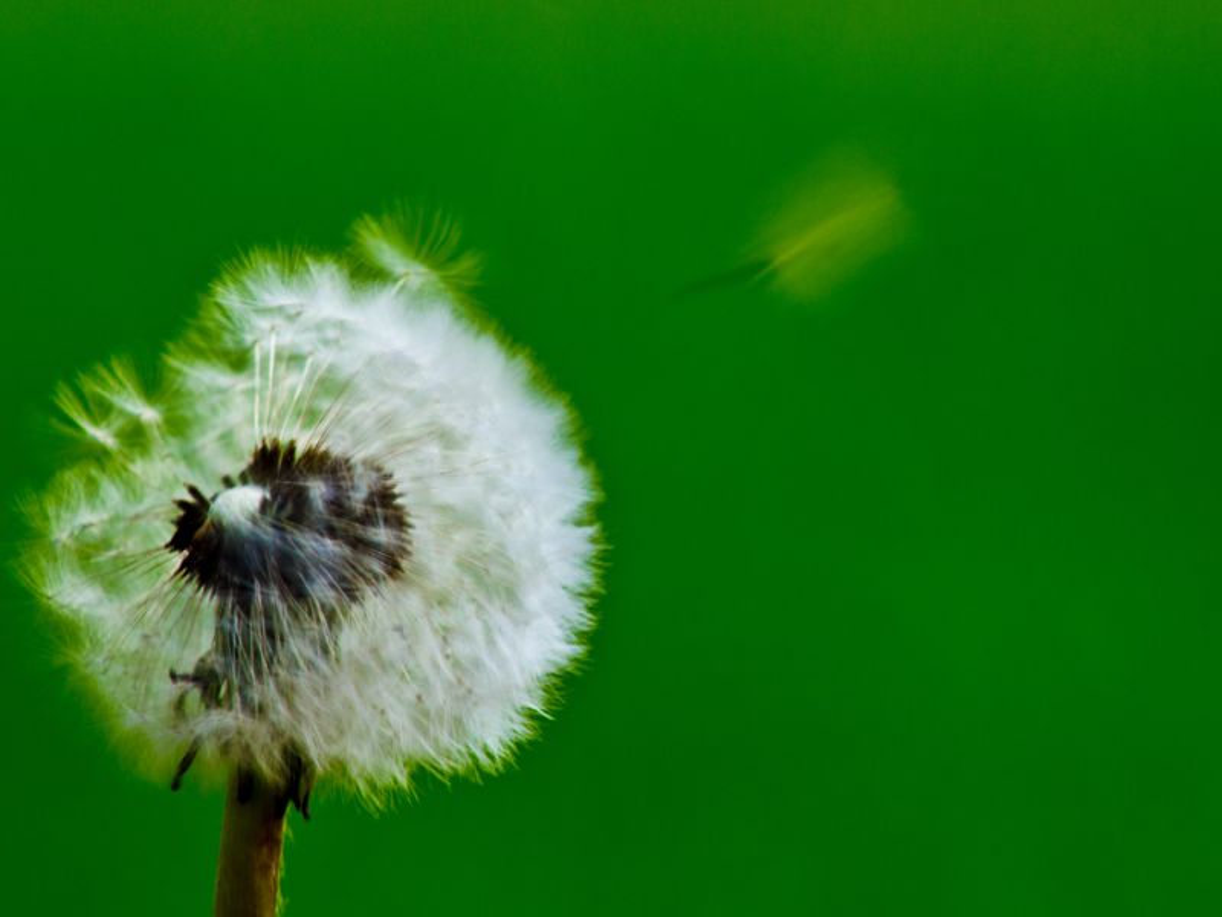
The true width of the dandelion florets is 4.1 cm.
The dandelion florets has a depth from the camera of 17.0 cm.
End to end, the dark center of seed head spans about 1.7 cm.
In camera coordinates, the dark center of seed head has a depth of 16.9 cm.
